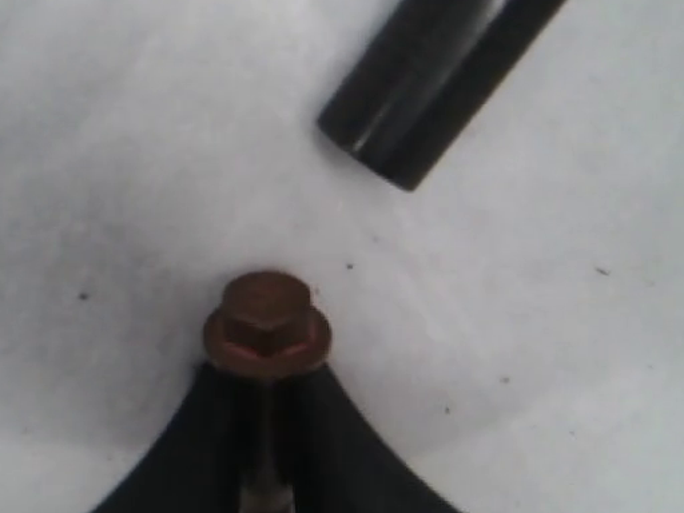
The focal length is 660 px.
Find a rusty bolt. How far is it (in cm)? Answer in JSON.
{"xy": [266, 333], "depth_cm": 8.2}
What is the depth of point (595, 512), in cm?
15.5
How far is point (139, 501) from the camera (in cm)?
7.4
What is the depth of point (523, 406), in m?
0.135
